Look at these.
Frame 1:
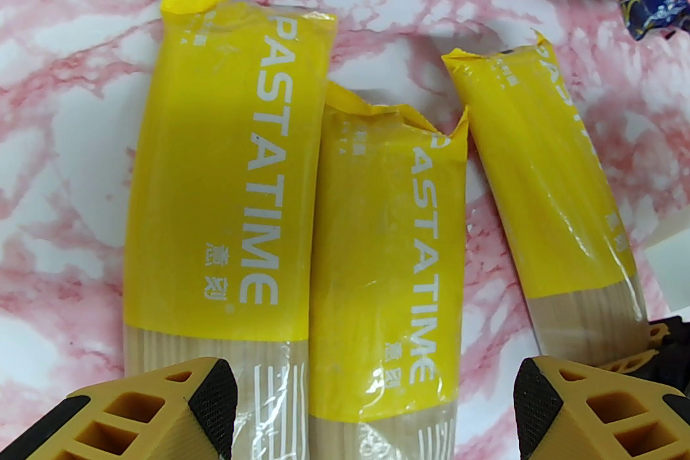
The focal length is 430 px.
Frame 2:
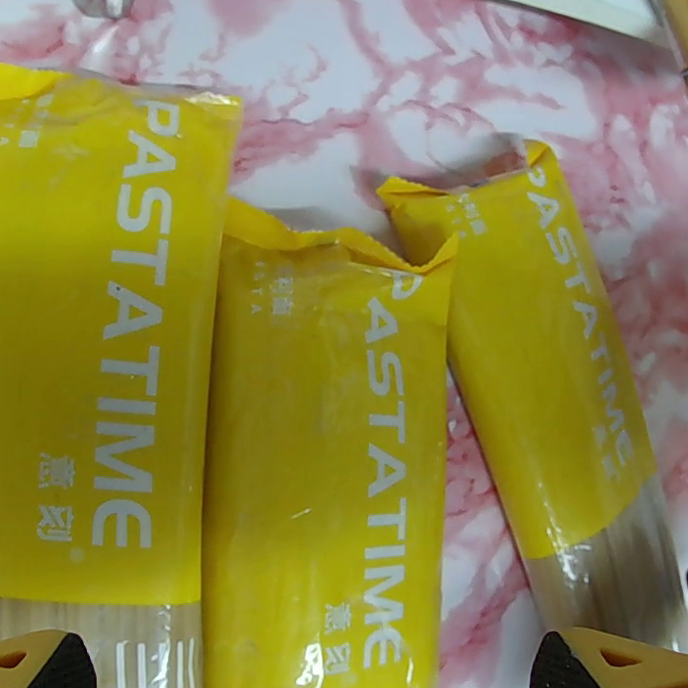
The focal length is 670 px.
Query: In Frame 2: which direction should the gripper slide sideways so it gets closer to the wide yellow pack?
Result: right
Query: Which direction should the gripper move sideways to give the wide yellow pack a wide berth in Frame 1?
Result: left
